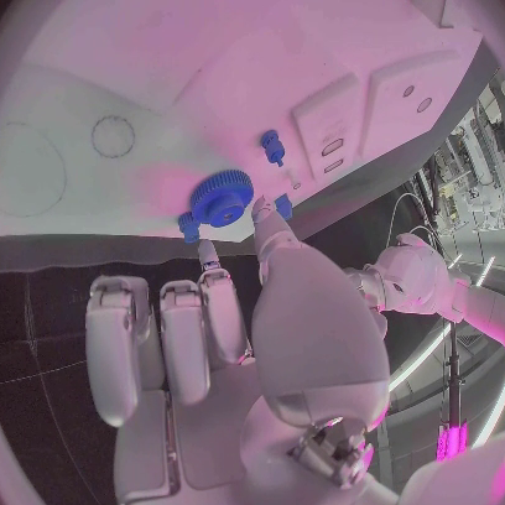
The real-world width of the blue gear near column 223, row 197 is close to 56 millimetres.
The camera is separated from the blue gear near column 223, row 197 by 136 millimetres.
